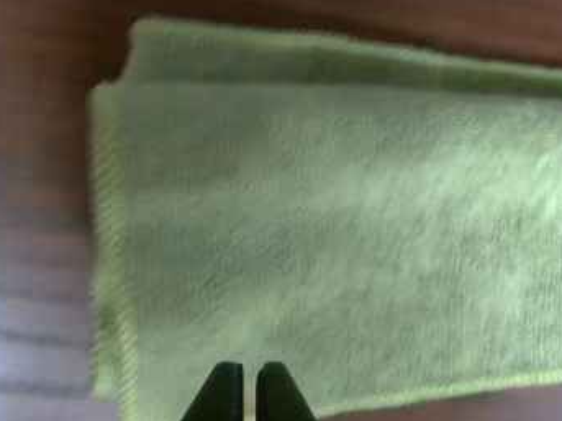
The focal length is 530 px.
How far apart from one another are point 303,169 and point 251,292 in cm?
3.9

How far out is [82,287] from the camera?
147mm

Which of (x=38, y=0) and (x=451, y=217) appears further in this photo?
(x=451, y=217)

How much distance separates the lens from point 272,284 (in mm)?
157

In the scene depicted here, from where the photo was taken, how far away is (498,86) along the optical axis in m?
0.178

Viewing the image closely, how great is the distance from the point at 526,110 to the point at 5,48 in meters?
0.155

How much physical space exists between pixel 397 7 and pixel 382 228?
67mm

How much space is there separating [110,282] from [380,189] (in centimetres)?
8.3

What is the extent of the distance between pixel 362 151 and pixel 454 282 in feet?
0.195

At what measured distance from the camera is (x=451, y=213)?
173 millimetres

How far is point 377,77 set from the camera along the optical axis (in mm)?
161

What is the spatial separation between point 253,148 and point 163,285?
0.045 m

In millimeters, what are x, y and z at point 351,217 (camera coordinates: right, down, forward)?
(21, 2, 161)

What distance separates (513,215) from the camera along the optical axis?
182 millimetres

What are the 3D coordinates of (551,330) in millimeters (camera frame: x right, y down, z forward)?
(99, 44, 202)

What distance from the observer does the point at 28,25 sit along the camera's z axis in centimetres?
12.9

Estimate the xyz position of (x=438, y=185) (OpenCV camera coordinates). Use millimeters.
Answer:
(48, -8, 168)

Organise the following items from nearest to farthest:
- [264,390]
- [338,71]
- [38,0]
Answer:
[264,390] < [38,0] < [338,71]

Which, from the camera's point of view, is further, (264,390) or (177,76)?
(177,76)

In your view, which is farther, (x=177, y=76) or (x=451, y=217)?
(x=451, y=217)

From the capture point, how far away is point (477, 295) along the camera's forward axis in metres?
0.186

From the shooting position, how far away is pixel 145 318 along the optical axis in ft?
0.477

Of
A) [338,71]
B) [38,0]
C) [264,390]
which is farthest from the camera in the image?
[338,71]
